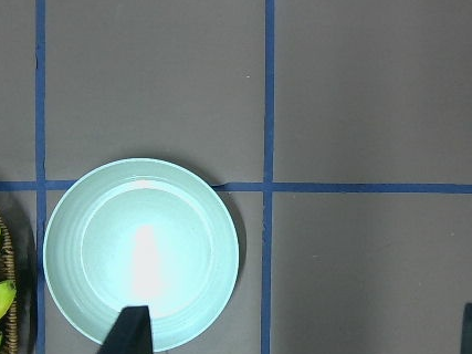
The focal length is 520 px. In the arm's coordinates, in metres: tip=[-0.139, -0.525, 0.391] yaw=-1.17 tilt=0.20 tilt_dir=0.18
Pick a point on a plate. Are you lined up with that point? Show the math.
Plate: pixel (140, 233)
Spot straight below the gripper: (272, 224)
Offset right in the image ~ -0.136 m
Offset up in the image ~ -0.008 m
Image right, in the arm's axes = (cos(yaw), sin(yaw)) = (cos(-1.17), sin(-1.17)) = (0.390, -0.921)
Image up, in the arm's axes = (-sin(yaw), cos(yaw)) = (0.921, 0.390)
Move = offset right * image right + offset up * image up = -0.136 * (0.390, -0.921) + (-0.008) * (0.921, 0.390) = (-0.060, 0.122) m
New position = tip + move = (-0.139, -0.525) + (-0.060, 0.122) = (-0.199, -0.403) m
Length of the move = sqrt((-0.060)**2 + 0.122**2) = 0.136 m
Lined up (within 0.02 m)? 0.136 >= 0.02, so no
